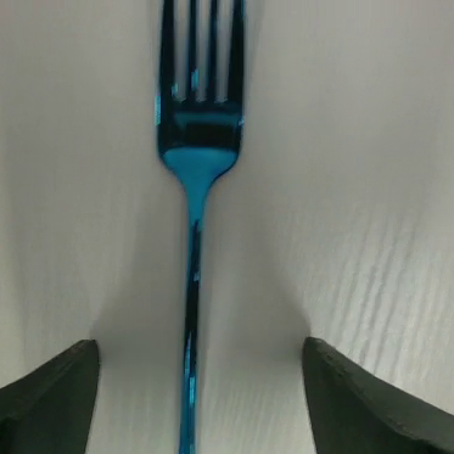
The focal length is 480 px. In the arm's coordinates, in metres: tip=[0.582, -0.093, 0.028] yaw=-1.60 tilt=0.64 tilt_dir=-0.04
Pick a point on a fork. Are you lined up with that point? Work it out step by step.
Fork: at (199, 129)
Spot straight below the gripper: (199, 352)
Offset right in the image ≈ 0.000 m
Offset up in the image ≈ 0.066 m
Image right, in the arm's axes = (cos(yaw), sin(yaw)) = (cos(-1.60), sin(-1.60)) = (-0.029, -1.000)
Image up, in the arm's axes = (-sin(yaw), cos(yaw)) = (1.000, -0.029)
Move = offset right * image right + offset up * image up = 0.000 * (-0.029, -1.000) + 0.066 * (1.000, -0.029) = (0.066, -0.002) m
Target = tip + move = (0.582, -0.093) + (0.066, -0.002) = (0.648, -0.095) m
Distance to move = sqrt(0.066^2 + (-0.002)^2) = 0.066 m
Lined up (within 0.02 m)? 0.066 >= 0.02, so no
